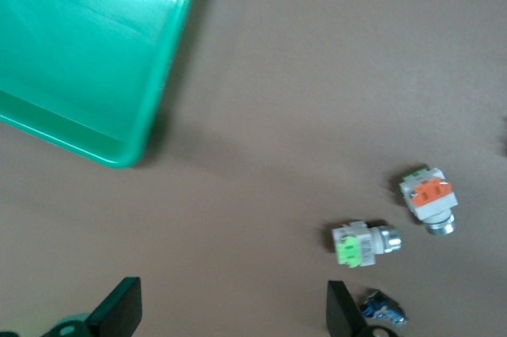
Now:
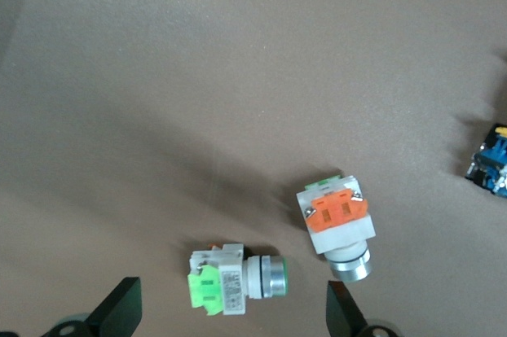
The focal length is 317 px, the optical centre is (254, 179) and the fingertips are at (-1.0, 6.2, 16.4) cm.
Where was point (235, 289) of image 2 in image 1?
[368, 249]
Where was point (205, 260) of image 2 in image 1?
[344, 234]
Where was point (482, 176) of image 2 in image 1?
out of view
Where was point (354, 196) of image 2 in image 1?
[442, 181]
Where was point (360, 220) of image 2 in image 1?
[447, 196]
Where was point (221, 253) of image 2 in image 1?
[353, 228]
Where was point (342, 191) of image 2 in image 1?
[434, 179]
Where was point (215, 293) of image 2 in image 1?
[354, 253]
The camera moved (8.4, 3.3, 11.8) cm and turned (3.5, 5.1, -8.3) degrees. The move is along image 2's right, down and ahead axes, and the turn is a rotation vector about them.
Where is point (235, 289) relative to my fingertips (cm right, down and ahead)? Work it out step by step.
In image 1: (368, 249)
Lens distortion: small
Without the rotation = (368, 249) rotated by (-3.5, -5.1, 8.3) degrees = (326, 281)
Parallax in x = 326 - 235 = 91 px
Pixels from centre = 326 - 254 = 72 px
Depth = (focal length · move right - pixels from centre · move ahead) / parallax = (317 · 8.4 - 72 · 11.8) / 91 = (2662.8 - 849.6) / 91 = 1813.2 / 91 = 19.9 cm
Right of the camera = (x - centre x) · depth / focal length = (235 - 254) · 19.9 / 317 = -1.2 cm
Down from the camera = (y - centre y) · depth / focal length = (289 - 179) · 19.9 / 317 = 6.9 cm
Offset = (right, down, depth) - fingertips = (-1.2, 6.9, 19.9) - (-1.0, 6.2, 16.4) = (-0.2, 0.7, 3.5) cm
Between the fingers? no
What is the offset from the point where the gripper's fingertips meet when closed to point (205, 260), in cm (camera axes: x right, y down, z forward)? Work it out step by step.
In image 1: (344, 234)
Lens distortion: small
Without the rotation = (344, 234) rotated by (-3.5, -5.1, 8.3) degrees = (305, 263)
Parallax in x = 305 - 205 = 100 px
Pixels from centre = 305 - 254 = 51 px
Depth = (focal length · move right - pixels from centre · move ahead) / parallax = (317 · 8.4 - 51 · 11.8) / 100 = (2662.8 - 601.8) / 100 = 2061 / 100 = 20.6 cm
Right of the camera = (x - centre x) · depth / focal length = (205 - 254) · 20.6 / 317 = -3.2 cm
Down from the camera = (y - centre y) · depth / focal length = (260 - 179) · 20.6 / 317 = 5.3 cm
Offset = (right, down, depth) - fingertips = (-3.2, 5.3, 20.6) - (-1.0, 6.2, 16.4) = (-2.2, -0.9, 4.2) cm
Between the fingers? no
